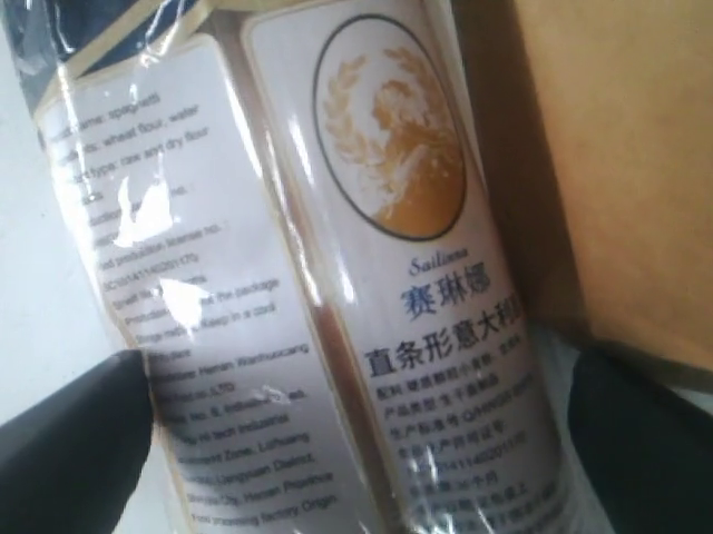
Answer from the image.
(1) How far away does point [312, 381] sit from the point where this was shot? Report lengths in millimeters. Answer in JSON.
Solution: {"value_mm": 108}
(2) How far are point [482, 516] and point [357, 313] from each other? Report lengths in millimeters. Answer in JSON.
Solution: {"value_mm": 46}
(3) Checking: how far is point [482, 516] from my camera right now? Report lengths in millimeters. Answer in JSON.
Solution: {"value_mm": 107}
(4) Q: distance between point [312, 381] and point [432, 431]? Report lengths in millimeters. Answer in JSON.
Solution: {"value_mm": 25}
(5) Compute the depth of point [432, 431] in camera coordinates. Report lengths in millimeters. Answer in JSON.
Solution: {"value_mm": 107}
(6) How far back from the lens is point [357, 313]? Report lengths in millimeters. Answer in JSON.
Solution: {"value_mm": 107}
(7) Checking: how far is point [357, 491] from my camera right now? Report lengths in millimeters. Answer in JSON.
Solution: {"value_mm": 109}
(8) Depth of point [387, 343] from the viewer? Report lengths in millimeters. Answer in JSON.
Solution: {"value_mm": 107}
